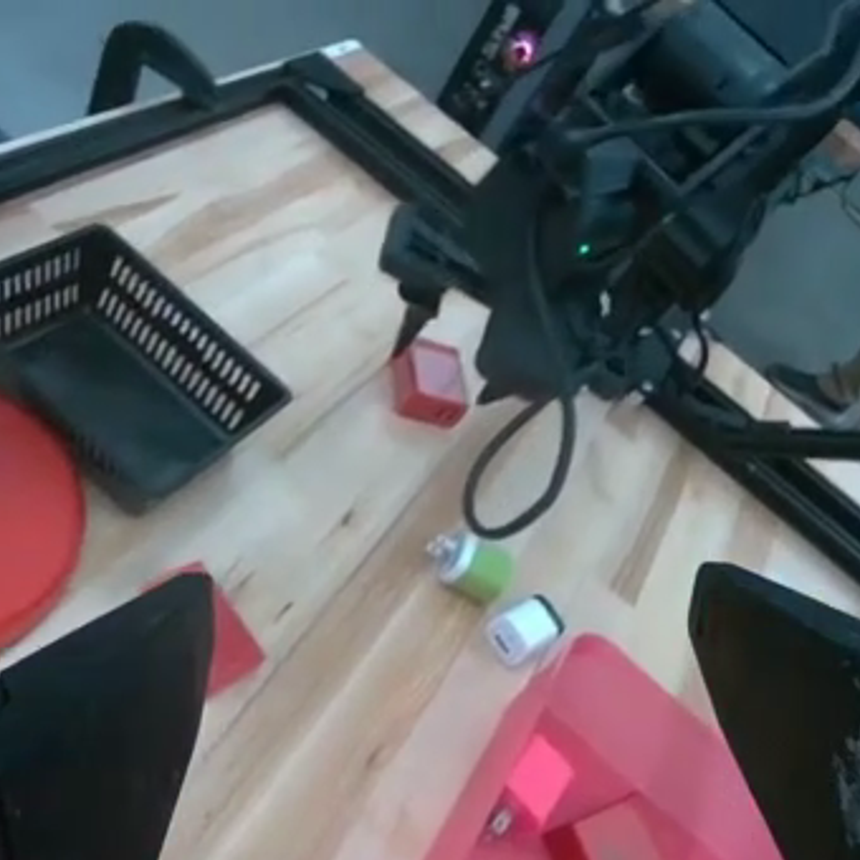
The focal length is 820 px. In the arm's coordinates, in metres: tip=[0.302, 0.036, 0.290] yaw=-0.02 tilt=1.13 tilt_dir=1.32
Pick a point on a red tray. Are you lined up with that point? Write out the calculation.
Red tray: pixel (727, 810)
Going straight down, the gripper lands: below the picture
Offset right in the picture ~ 0.331 m
Offset up in the picture ~ 0.103 m
Picture right, in the arm's axes = (cos(yaw), sin(yaw)) = (cos(-0.02), sin(-0.02)) = (1.000, -0.020)
Picture up, in the arm's axes = (-sin(yaw), cos(yaw)) = (0.020, 1.000)
Move = offset right * picture right + offset up * picture up = 0.331 * (1.000, -0.020) + 0.103 * (0.020, 1.000) = (0.333, 0.096) m
Goal = tip + move = (0.302, 0.036) + (0.333, 0.096) = (0.635, 0.132) m
Distance to move = sqrt(0.333**2 + 0.096**2) = 0.347 m
Lined up (within 0.02 m)? 0.347 >= 0.02, so no
